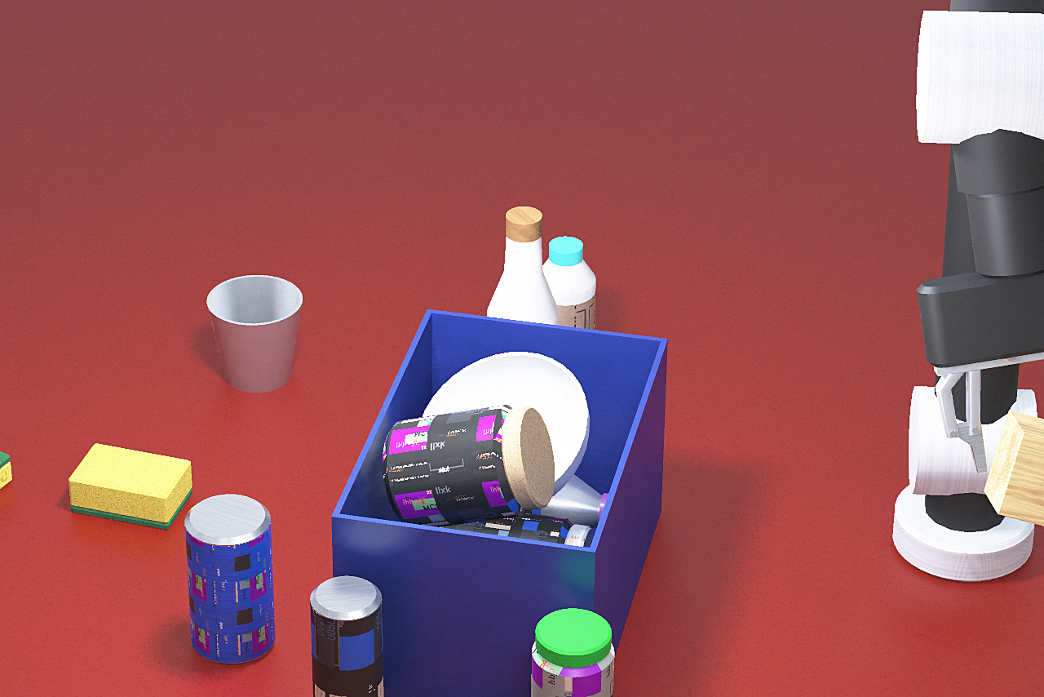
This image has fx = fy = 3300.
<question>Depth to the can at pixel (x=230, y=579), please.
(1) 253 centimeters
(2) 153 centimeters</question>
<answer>1</answer>
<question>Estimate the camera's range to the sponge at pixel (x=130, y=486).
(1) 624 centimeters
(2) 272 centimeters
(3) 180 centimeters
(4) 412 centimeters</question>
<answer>2</answer>
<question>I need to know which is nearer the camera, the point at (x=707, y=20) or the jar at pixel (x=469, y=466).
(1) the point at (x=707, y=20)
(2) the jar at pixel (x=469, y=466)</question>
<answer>2</answer>
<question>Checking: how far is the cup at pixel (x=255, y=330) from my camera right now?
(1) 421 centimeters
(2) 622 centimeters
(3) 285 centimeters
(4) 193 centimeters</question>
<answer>3</answer>
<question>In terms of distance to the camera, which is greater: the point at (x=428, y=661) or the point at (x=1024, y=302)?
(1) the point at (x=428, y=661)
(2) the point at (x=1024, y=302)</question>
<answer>1</answer>
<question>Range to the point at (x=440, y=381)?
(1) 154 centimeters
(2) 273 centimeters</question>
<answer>2</answer>
